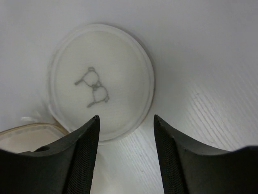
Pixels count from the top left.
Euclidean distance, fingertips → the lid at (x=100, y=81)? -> 88 mm.
